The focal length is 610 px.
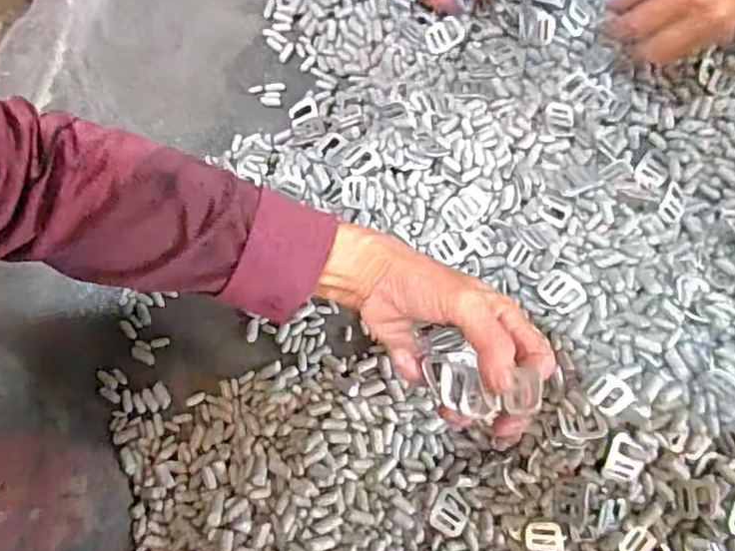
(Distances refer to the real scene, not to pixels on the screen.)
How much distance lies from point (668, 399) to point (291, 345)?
281mm

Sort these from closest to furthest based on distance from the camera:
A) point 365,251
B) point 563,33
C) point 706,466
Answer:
point 365,251
point 706,466
point 563,33

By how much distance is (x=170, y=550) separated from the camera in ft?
1.453

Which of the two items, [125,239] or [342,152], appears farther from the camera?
[342,152]

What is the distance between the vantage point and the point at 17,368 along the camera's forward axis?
0.474 meters

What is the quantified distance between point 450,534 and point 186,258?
270 mm

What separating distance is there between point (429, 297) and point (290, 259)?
0.269 ft

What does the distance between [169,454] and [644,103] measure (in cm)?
50.1

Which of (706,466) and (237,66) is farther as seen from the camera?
(237,66)

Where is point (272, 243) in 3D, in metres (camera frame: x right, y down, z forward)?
(-0.053, -0.018, 0.339)

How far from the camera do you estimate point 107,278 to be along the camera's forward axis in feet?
1.170

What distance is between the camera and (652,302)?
17.72 inches

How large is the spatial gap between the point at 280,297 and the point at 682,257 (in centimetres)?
32.7

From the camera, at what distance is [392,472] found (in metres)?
0.450

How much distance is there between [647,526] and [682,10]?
357mm

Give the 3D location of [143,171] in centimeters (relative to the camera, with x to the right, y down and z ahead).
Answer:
(-11.8, -5.4, 31.9)

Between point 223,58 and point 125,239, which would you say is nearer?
point 125,239

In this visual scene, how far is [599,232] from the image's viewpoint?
1.593 feet

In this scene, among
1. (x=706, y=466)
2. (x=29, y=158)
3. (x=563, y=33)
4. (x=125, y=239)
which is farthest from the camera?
(x=563, y=33)

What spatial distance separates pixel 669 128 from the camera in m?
0.545

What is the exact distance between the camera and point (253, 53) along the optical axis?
582 mm

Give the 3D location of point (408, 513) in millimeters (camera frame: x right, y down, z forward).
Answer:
(30, 175, 441)

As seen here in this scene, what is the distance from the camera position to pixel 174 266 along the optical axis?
13.55 inches
